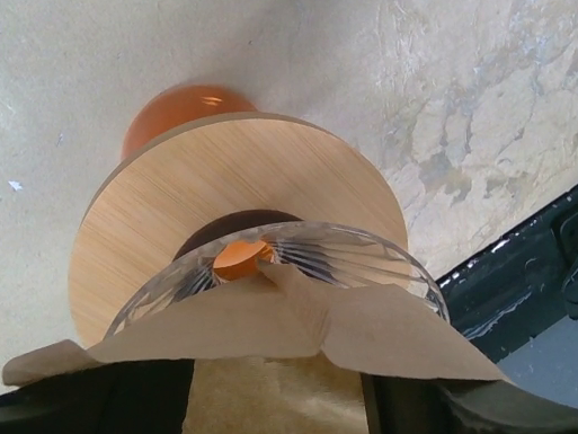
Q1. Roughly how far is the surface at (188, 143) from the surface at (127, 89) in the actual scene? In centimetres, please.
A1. 14.4 cm

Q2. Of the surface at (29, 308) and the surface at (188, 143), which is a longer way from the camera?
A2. the surface at (29, 308)

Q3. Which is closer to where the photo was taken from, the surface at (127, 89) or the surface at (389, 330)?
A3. the surface at (389, 330)

